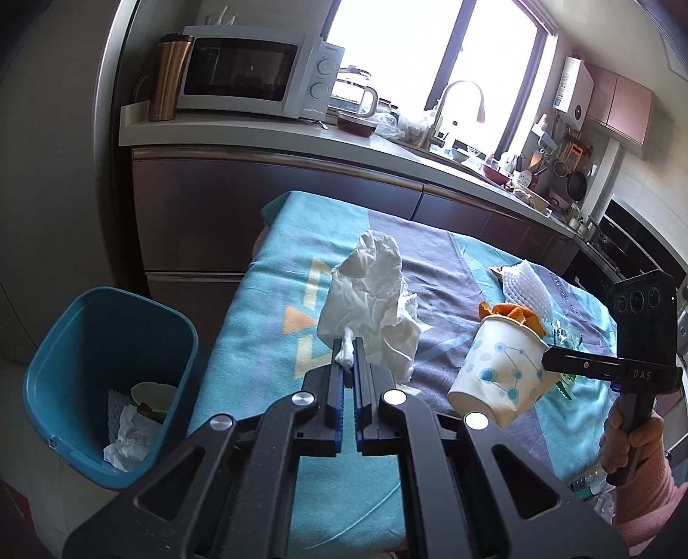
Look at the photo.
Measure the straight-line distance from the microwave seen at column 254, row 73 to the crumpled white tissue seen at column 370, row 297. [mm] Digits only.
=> 673
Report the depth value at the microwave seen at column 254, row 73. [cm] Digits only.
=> 48.6
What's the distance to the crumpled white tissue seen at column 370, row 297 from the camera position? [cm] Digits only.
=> 13.8
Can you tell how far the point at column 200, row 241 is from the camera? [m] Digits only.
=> 0.553
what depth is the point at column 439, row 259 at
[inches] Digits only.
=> 15.1
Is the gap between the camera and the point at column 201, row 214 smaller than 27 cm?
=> no
